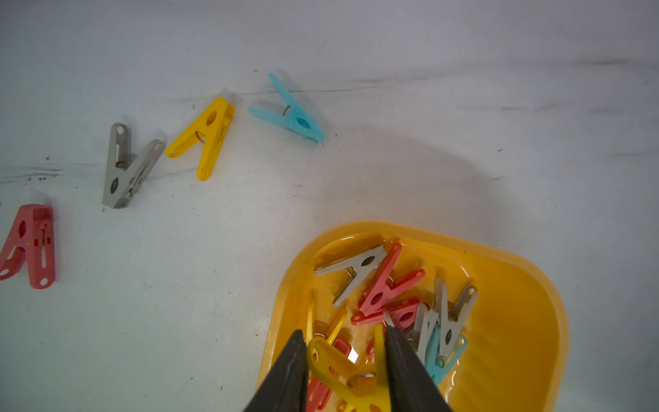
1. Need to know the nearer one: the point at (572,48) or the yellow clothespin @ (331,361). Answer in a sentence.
Measured from the camera, the closer of the point at (572,48) and the yellow clothespin @ (331,361) is the yellow clothespin @ (331,361).
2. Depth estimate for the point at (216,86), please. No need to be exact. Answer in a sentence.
The point at (216,86) has a depth from the camera of 0.17 meters.
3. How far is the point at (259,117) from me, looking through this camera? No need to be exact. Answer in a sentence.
The camera sees the point at (259,117) at a depth of 0.17 meters.
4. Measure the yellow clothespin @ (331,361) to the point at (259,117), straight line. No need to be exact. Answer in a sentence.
The vector from the yellow clothespin @ (331,361) to the point at (259,117) has a length of 0.15 meters.
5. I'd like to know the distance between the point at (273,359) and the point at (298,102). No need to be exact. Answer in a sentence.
The straight-line distance between the point at (273,359) and the point at (298,102) is 0.17 meters.
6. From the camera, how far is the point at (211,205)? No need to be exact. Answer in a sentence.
The range from the camera to the point at (211,205) is 0.18 meters.
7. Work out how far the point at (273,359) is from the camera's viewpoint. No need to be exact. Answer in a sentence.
The point at (273,359) lies at roughly 0.16 meters from the camera.
